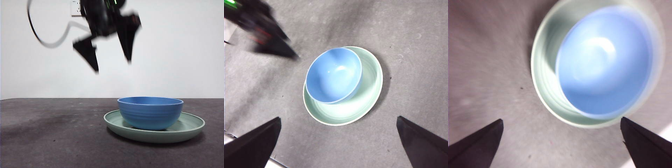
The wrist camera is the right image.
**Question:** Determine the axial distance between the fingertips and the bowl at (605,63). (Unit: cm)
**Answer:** 14 cm

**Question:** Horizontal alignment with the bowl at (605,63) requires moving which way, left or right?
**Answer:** Right

